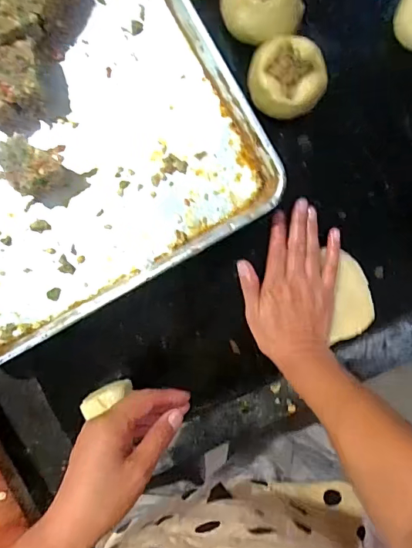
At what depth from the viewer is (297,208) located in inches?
19.24

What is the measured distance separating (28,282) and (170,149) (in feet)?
0.726

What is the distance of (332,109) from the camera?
1.670 ft

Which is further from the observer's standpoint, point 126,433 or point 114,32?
point 114,32

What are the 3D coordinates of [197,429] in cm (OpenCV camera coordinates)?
(-1.0, 19.0, 53.8)

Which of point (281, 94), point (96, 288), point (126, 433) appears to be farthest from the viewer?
point (96, 288)

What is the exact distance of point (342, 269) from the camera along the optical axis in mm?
501

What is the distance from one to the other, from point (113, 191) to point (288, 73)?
22.5 cm

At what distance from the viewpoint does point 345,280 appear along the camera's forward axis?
506mm

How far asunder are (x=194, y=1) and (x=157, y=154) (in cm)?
16.1

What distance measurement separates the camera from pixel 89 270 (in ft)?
1.658

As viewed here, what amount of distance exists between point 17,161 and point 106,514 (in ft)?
1.116

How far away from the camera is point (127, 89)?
19.67 inches

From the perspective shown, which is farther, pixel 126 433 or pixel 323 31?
pixel 323 31

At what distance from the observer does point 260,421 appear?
0.537 metres

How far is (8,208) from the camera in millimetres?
501

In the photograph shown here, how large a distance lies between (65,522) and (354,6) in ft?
1.919

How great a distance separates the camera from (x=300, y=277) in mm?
485

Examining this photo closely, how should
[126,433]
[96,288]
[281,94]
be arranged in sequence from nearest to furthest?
[126,433] < [281,94] < [96,288]

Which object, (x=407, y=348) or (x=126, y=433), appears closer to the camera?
(x=126, y=433)

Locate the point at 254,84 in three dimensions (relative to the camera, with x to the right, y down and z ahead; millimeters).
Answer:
(52, -201, 469)

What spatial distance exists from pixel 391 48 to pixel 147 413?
1.566 feet

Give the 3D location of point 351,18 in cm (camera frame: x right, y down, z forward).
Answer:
(16.6, -29.1, 50.7)
